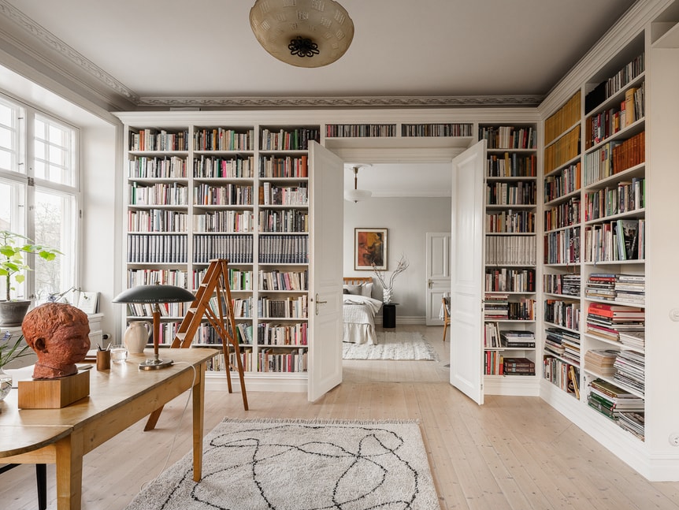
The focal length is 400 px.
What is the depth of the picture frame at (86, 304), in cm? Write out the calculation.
Endpoints: (77, 302), (98, 302)
Actual size ~ 21.9 cm
Apparent size = 98 - 77 = 21 px
Depth = focal length * actual size / apparent size = 400 * 21.9 / 21 = 417.1 cm
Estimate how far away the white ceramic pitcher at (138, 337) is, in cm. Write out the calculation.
Endpoints: (136, 321), (136, 354)
Actual size ~ 18.3 cm
Apparent size = 354 - 321 = 33 px
Depth = focal length * actual size / apparent size = 400 * 18.3 / 33 = 221.8 cm
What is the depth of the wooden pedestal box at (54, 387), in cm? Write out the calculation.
Endpoints: (18, 399), (89, 386)
Actual size ~ 24.9 cm
Apparent size = sqrt((89 - 18)**2 + (399 - 386)**2) = 72 px
Depth = focal length * actual size / apparent size = 400 * 24.9 / 72 = 138.3 cm
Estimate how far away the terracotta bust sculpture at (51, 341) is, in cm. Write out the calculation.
Endpoints: (54, 302), (54, 378)
Actual size ~ 26.4 cm
Apparent size = 378 - 302 = 76 px
Depth = focal length * actual size / apparent size = 400 * 26.4 / 76 = 138.9 cm
